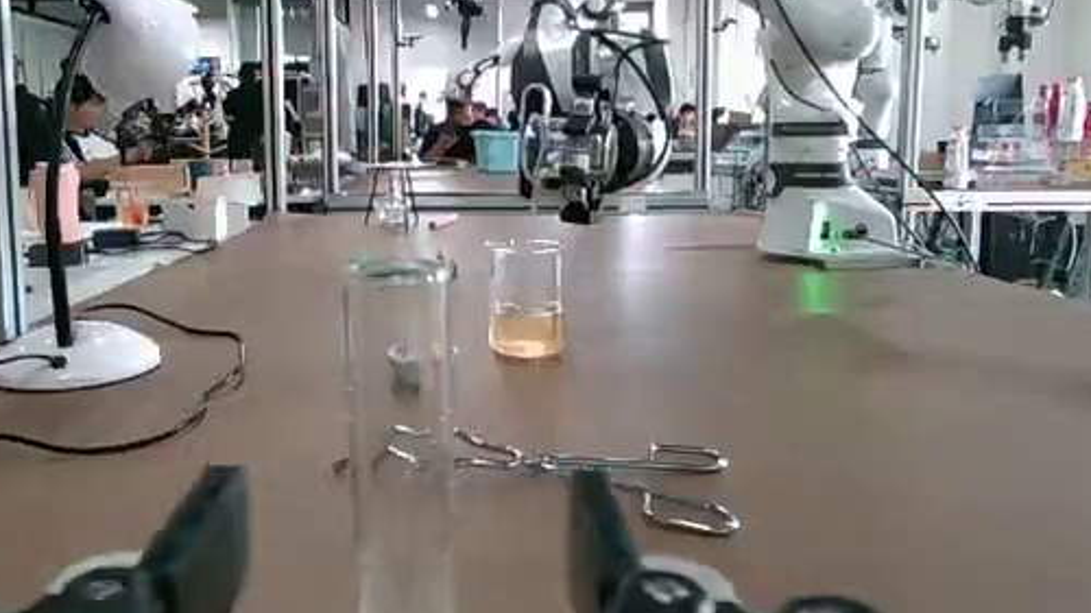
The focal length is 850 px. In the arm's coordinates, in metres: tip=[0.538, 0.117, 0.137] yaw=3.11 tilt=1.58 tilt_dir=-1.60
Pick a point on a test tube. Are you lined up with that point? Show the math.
Test tube: pixel (400, 457)
Where the gripper would land if lowered vertically: (412, 502)
Gap right in the image ≈ -0.002 m
Gap up in the image ≈ -0.001 m
Image right, in the arm's axes = (cos(yaw), sin(yaw)) = (cos(3.11), sin(3.11)) = (-1.000, 0.032)
Image up, in the arm's axes = (-sin(yaw), cos(yaw)) = (-0.032, -1.000)
Move = gap right × image right + gap up × image up = -0.002 × (-1.000, 0.032) + (-0.001) × (-0.032, -1.000) = (0.002, 0.001) m
New position = tip + move = (0.538, 0.117) + (0.002, 0.001) = (0.540, 0.118) m
Distance to move = √(0.002² + 0.001²) = 0.002 m
Lined up (within 0.02 m)? 0.002 < 0.02, so yes
